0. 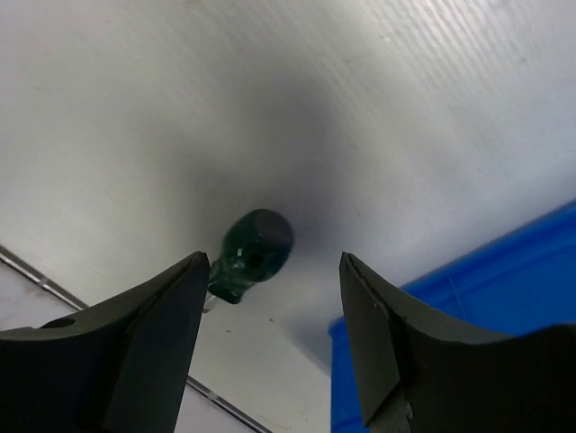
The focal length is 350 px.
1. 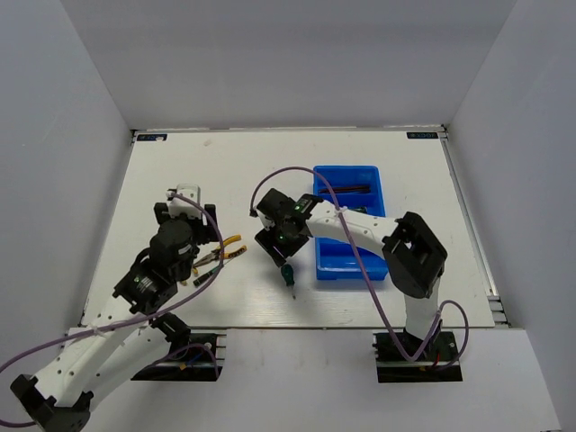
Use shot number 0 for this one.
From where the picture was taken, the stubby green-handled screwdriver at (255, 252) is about 17.2 cm away.
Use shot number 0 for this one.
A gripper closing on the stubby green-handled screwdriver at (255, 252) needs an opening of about 3.3 cm.
